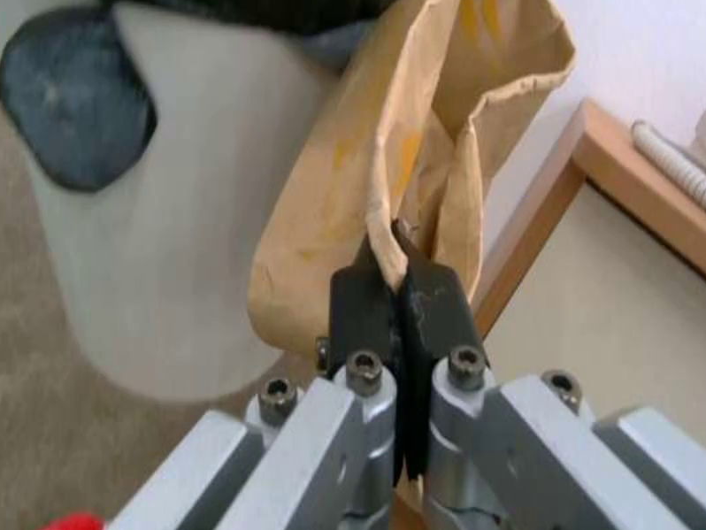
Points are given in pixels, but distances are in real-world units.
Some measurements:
Query: How much distance lies between the point at (73, 394) and the point at (679, 107), point to point? Roughly is fine.
Result: 29 inches
Query: Are the camera and the point at (655, 101) separated by more than 15 inches? Reply YES or NO.
Result: YES
Query: The point at (73, 394) is how far from the camera? Roughly is fine.
Result: 19 inches
Query: Tell me whether the point at (679, 107) is closer to the camera than the point at (21, 469). Reply YES or NO.
Result: NO
Query: Work out whether the point at (702, 303) or the point at (431, 465) is the more distant one.
Result: the point at (702, 303)
Query: Length of the straight line joining the point at (702, 303) and the point at (21, 469)? Roughly is fine.
Result: 22 inches
Query: Could you estimate how far the point at (336, 159) is from the camera? Roughly is fine.
Result: 6 inches
